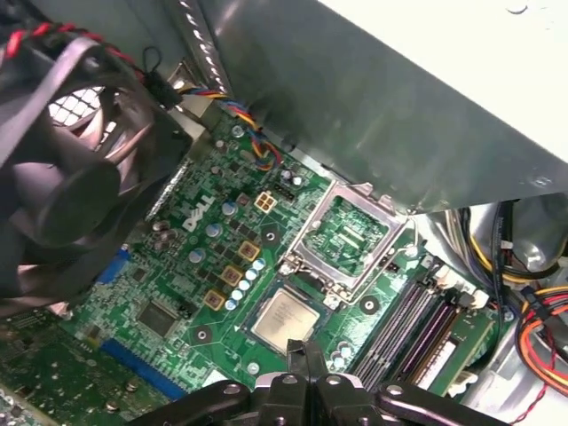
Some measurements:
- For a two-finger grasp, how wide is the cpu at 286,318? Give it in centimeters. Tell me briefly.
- Edge to edge, the cpu at 286,318 spans 3.3 centimeters.
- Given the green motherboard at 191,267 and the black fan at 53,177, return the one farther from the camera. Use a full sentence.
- Between the black fan at 53,177 and the green motherboard at 191,267, the one that lies farther from the camera is the green motherboard.
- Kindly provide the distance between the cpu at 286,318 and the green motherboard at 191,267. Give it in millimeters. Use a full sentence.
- The straight-line distance between the cpu at 286,318 and the green motherboard at 191,267 is 68 millimeters.
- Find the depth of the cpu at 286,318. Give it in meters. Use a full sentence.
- The estimated depth of the cpu at 286,318 from the camera is 0.215 meters.
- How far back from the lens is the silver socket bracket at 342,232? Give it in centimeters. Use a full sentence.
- The camera is separated from the silver socket bracket at 342,232 by 22.2 centimeters.
